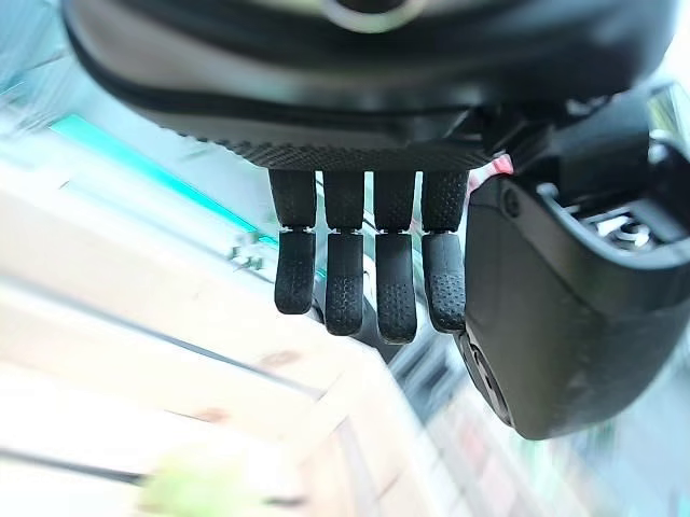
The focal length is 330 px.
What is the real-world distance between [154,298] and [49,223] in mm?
78

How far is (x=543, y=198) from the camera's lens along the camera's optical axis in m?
0.064

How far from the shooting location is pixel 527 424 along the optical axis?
0.096 meters

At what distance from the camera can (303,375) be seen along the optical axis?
32.6 cm

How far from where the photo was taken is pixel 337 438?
333 millimetres

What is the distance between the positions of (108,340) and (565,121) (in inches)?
11.84

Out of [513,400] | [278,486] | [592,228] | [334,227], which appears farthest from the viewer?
[278,486]

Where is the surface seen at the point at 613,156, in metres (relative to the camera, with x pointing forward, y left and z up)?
(0.061, -0.047, 0.021)

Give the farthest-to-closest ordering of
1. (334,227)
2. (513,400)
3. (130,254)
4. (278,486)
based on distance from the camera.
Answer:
(278,486), (130,254), (334,227), (513,400)

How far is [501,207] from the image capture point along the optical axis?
0.250 feet

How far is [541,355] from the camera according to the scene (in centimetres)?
8.0

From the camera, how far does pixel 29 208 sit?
0.197 meters

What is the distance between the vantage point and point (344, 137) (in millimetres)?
60

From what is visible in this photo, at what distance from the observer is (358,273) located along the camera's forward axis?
0.134m

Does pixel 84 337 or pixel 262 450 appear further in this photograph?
pixel 262 450

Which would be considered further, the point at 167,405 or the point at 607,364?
the point at 167,405

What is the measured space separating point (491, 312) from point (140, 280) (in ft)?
0.802

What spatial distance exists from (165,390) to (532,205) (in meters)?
0.309

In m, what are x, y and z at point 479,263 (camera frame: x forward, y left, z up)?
(0.094, -0.033, 0.002)

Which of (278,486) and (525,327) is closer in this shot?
(525,327)

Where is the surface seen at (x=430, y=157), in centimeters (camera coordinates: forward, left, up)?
(7.7, -1.6, 2.6)

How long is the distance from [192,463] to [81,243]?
183mm

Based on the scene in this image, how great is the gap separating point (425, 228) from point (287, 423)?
0.291m
